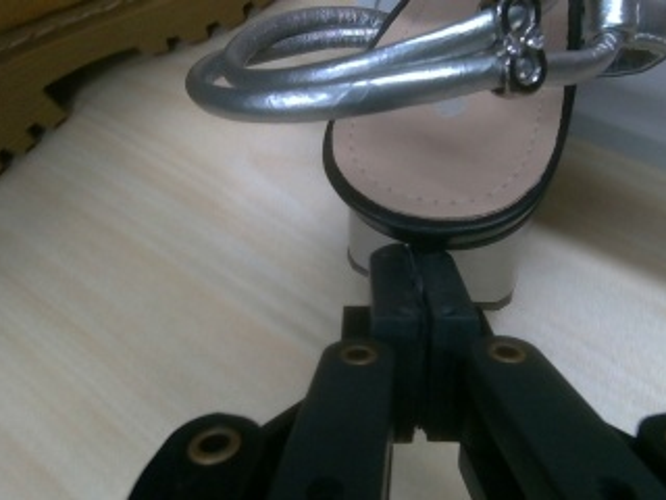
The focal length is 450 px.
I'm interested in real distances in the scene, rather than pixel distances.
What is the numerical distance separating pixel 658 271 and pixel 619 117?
0.05 meters

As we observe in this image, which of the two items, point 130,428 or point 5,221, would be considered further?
point 5,221

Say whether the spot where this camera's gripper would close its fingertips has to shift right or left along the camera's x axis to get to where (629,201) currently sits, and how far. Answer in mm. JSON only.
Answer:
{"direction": "right", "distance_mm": 84}

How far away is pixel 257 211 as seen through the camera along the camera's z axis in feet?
0.58

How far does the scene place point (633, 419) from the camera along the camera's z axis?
0.12m

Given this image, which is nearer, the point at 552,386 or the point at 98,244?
the point at 552,386

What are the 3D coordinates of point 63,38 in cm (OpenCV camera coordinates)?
(-10.7, -8.5, 18.8)

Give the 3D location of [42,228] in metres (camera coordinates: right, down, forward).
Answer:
(-0.122, -0.009, 0.199)

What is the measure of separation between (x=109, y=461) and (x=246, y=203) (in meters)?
0.10

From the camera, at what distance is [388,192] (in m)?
0.10

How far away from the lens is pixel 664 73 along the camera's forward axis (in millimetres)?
147

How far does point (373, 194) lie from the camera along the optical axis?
9.6 cm

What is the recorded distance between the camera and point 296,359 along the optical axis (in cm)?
15.4

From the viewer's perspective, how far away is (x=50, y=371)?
174 millimetres

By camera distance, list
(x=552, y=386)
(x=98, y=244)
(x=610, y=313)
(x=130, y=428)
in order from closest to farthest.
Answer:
(x=552, y=386)
(x=610, y=313)
(x=130, y=428)
(x=98, y=244)

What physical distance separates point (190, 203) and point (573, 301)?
0.481 ft

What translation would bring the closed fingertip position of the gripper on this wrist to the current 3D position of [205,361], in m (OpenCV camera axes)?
(-0.061, 0.032, 0.050)

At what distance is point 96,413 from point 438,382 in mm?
138

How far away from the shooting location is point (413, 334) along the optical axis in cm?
7.6

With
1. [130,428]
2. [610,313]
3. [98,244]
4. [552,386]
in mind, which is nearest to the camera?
[552,386]

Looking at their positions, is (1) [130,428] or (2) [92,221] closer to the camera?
(1) [130,428]

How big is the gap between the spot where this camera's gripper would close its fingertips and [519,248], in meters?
0.06

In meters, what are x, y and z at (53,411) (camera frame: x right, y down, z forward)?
(-0.100, 0.058, 0.168)

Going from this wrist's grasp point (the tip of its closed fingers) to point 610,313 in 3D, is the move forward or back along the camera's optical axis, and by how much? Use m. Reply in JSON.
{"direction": "forward", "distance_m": 0.025}

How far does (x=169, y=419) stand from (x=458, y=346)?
119mm

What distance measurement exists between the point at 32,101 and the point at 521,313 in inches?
8.44

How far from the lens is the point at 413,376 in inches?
3.00
